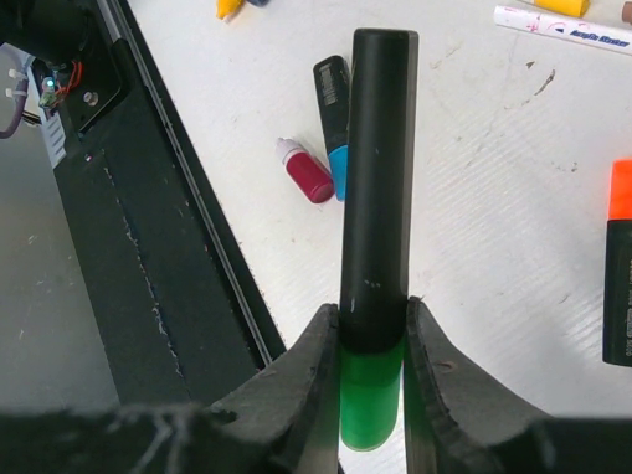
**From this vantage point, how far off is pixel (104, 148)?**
0.512 metres.

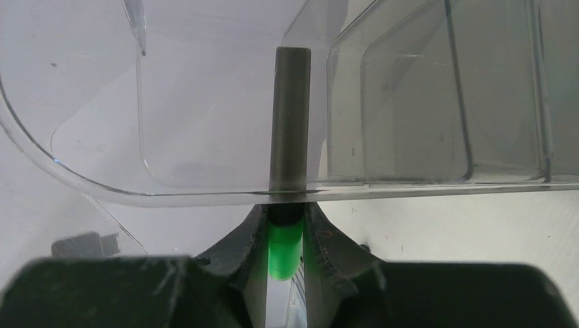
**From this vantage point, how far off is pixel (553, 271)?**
0.232 metres.

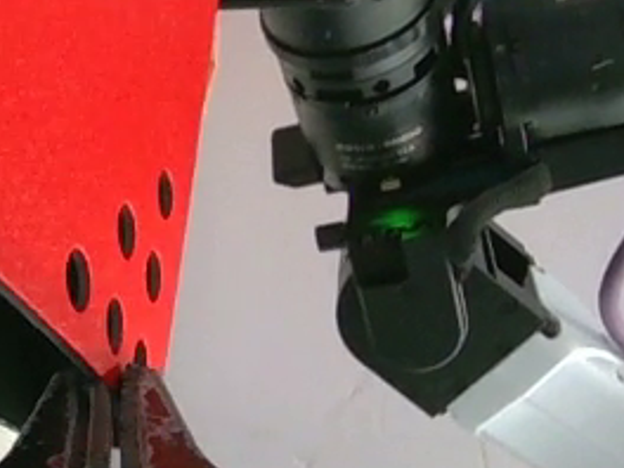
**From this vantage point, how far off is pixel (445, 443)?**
0.866 metres.

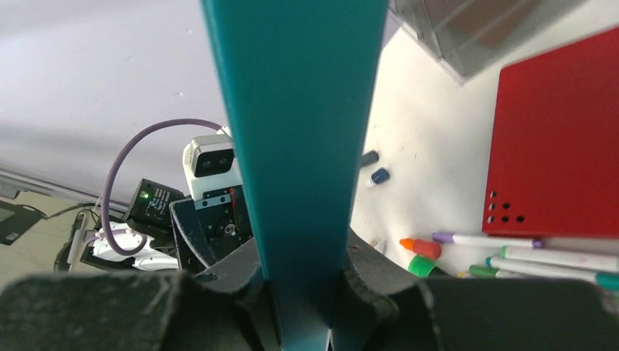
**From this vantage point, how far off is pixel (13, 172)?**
0.731 metres.

